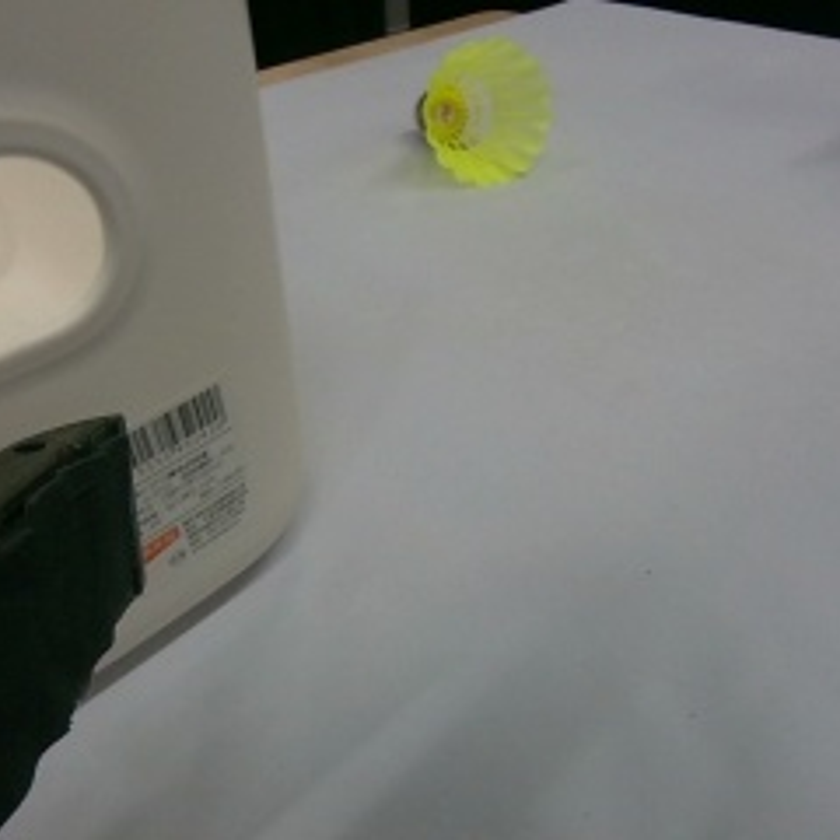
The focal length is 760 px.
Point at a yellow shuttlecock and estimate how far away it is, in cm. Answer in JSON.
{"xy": [484, 106], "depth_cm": 36.5}
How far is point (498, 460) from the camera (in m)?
0.219
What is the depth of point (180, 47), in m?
0.116
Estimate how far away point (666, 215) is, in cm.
33.6
